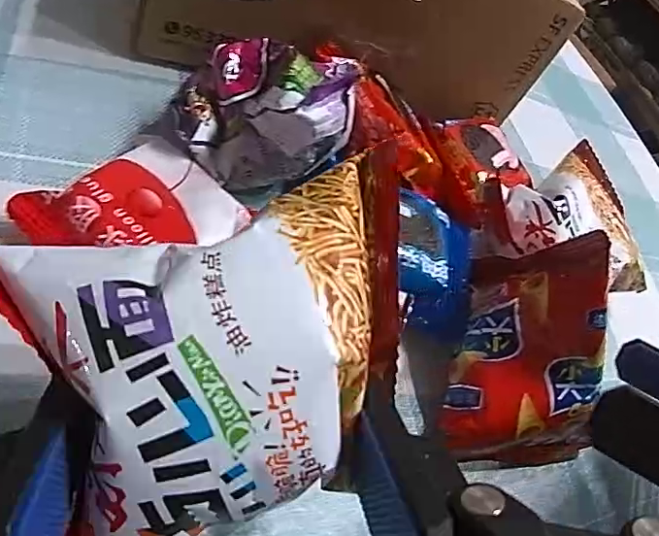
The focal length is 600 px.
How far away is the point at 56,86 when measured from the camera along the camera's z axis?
22.3 cm

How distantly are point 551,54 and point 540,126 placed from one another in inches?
4.58

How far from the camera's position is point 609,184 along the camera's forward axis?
294mm

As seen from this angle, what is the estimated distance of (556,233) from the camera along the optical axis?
0.829 ft

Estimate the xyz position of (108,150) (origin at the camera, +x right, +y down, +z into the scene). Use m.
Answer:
(-0.085, -0.046, 0.217)

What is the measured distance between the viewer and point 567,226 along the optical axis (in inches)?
10.13

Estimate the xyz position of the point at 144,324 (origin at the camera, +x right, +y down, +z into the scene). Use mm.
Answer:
(-29, 9, 92)

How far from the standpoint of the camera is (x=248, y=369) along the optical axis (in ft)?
0.311

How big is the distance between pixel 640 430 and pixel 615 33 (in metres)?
1.797

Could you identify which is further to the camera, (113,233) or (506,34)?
(506,34)

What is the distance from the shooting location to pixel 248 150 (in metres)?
0.214

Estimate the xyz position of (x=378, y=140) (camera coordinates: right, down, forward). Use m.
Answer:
(0.021, -0.053, 0.246)

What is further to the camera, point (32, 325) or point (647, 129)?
point (647, 129)

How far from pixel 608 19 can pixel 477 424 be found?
1.831 meters

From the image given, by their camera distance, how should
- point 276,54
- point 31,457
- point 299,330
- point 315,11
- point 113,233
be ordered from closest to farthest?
1. point 31,457
2. point 299,330
3. point 113,233
4. point 276,54
5. point 315,11

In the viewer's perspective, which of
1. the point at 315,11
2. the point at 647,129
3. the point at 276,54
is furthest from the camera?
the point at 647,129

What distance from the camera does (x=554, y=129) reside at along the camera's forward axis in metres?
0.411

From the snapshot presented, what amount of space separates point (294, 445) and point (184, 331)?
0.026 metres

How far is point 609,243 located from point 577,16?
5.62 inches

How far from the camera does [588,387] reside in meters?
0.192

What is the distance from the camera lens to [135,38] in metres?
0.246

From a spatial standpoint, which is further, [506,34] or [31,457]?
[506,34]
